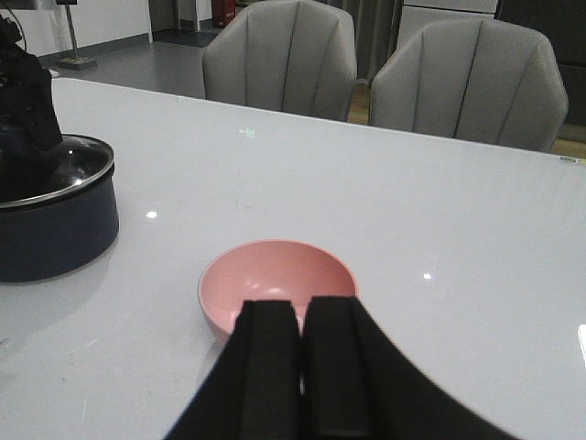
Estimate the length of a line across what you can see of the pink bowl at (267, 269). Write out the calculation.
Physical span ~ 13.5 cm
Edges: (199, 298), (350, 272)
Span in the image = sqrt((350 - 199)**2 + (298 - 272)**2) = 153 px
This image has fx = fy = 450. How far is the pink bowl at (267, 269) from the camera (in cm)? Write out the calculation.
Depth = focal length * physical span / span in the image = 450 * 13.5 / 153 = 39.7 cm
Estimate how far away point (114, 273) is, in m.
0.47
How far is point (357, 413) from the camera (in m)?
0.08
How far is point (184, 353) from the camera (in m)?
0.39
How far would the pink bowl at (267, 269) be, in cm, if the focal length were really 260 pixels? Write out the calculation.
Depth = focal length * physical span / span in the image = 260 * 13.5 / 153 = 22.9 cm
